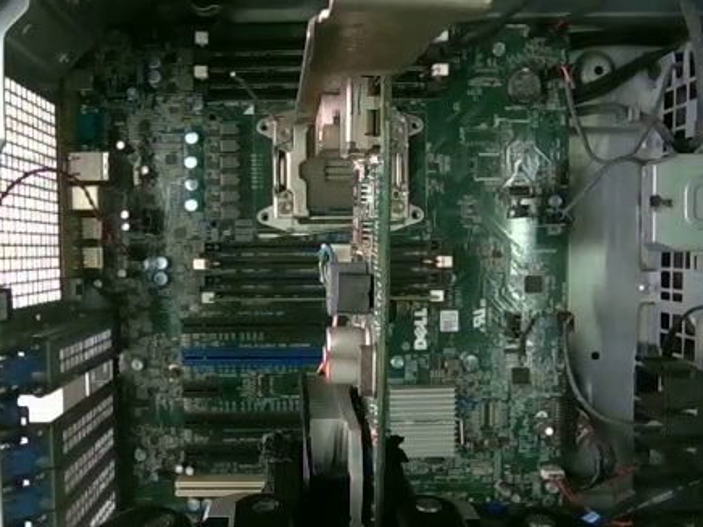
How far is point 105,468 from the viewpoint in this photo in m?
0.362

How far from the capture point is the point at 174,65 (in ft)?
1.272

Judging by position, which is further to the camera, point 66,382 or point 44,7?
point 66,382

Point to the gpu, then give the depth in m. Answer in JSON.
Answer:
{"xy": [352, 368], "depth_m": 0.146}

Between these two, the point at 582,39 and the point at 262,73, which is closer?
the point at 262,73

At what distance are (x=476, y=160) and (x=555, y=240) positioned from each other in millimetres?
71

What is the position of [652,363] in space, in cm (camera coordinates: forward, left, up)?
(35.2, -16.1, -5.4)

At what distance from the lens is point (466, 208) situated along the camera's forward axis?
403mm

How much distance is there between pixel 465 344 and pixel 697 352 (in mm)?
131

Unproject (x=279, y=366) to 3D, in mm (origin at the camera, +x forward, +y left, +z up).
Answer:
(396, 45, -65)

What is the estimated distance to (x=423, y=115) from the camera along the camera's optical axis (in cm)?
40.0

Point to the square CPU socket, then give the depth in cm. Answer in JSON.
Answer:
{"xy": [316, 179], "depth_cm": 39.2}

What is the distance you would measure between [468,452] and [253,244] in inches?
7.42

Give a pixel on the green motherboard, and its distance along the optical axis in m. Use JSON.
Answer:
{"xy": [494, 205], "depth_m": 0.404}

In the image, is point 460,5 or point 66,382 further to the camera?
point 66,382

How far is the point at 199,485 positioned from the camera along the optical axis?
1.262 feet

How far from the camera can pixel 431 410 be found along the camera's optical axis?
1.311 ft

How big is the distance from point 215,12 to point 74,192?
135 millimetres

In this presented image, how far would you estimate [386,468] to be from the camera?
0.125 meters

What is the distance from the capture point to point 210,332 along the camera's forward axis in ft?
1.280
